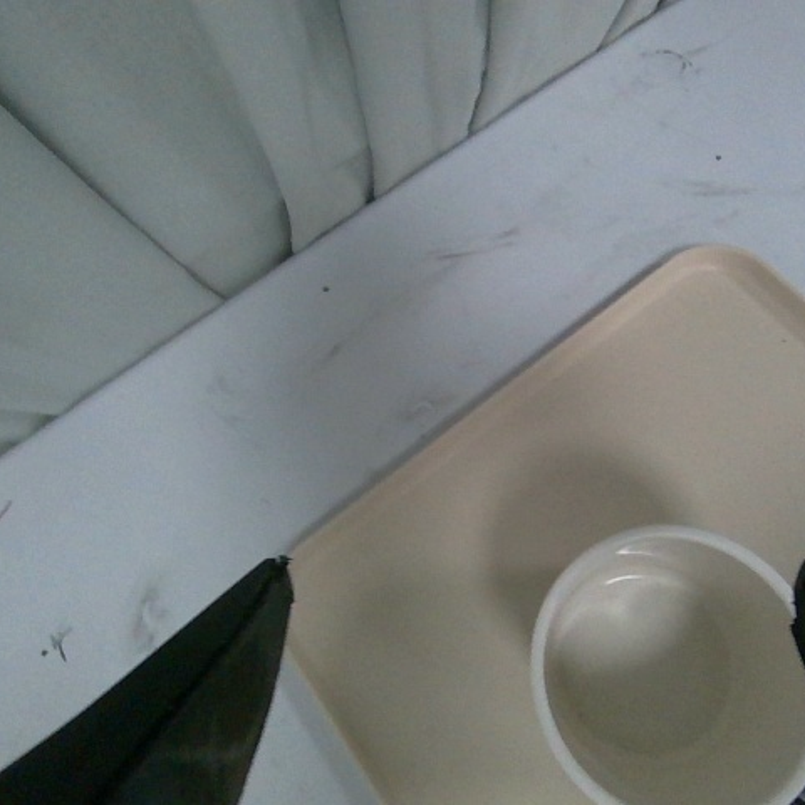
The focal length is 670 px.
Gripper needs to go left or right to reach the mug at (678, 673)?
right
How far do you have to raise or lower the gripper, in its own frame, to point straight at the mug at (678, 673)? Answer in cm.
16.3 cm down
Along the approach vector, what's the offset from the TCP to the mug at (678, 673)? Answer in cm.
about 10.8 cm
